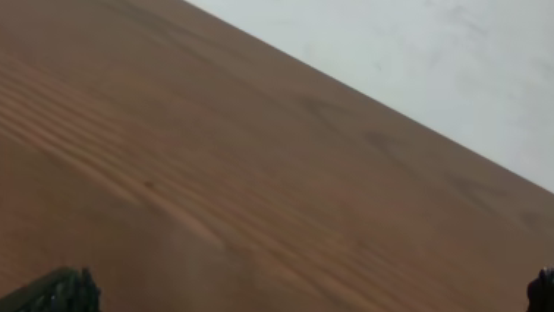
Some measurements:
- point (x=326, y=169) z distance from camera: 44.6 centimetres
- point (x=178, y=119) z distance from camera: 41.4 centimetres
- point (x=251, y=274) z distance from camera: 31.8 centimetres
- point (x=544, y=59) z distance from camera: 53.6 centimetres
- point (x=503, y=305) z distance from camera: 39.4 centimetres
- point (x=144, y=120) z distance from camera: 39.6 centimetres
